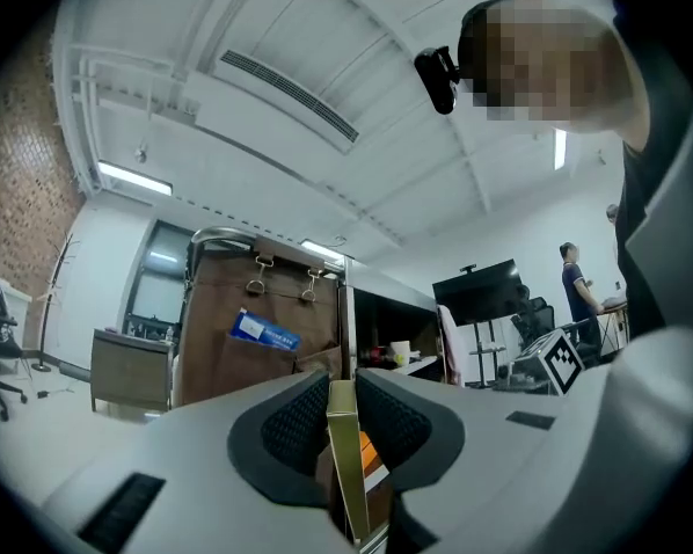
1. How far off is the organizer at (226, 358) from pixel (421, 233)?
3.98 metres
2. Is the organizer at (226, 358) set back farther from the camera than pixel (261, 186)?
no
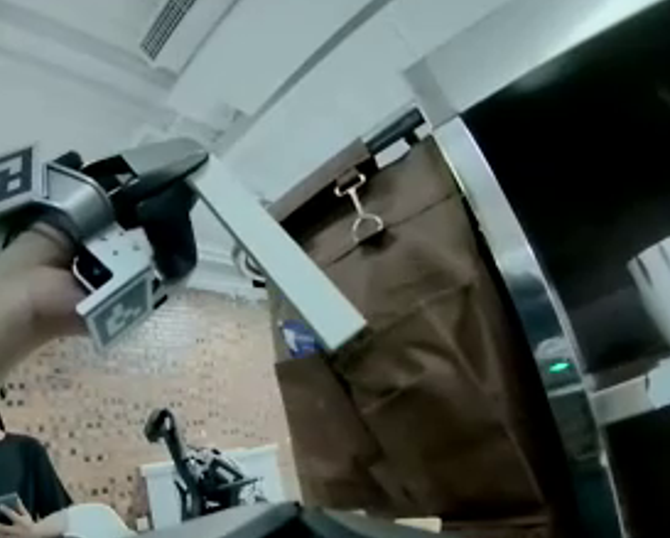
3. How far off is pixel (65, 47) from the pocket at (415, 357)?
2.57 metres
4. Is pixel (116, 332) set back farther from the camera than pixel (288, 38)?
no
